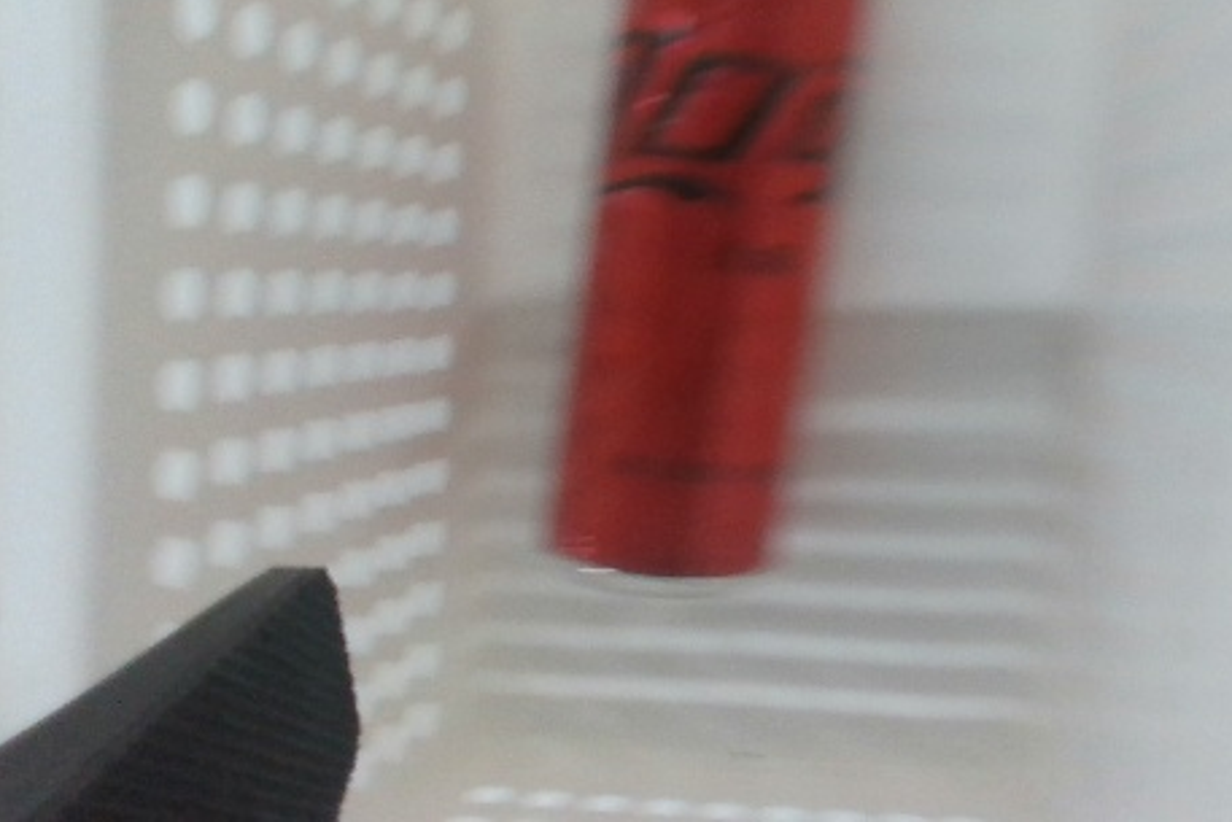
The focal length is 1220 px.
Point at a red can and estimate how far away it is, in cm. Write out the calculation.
Location: (707, 243)
Edge pixels: (593, 227), (817, 264)
Apparent span = √((817 - 593)² + (264 - 227)²) = 227 px
Actual span ≈ 4.9 cm
Distance = focal length · actual span / apparent span = 1220 · 4.9 / 227 = 26.3 cm
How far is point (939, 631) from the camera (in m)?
0.324
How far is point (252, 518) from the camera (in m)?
0.231
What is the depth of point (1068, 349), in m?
0.315
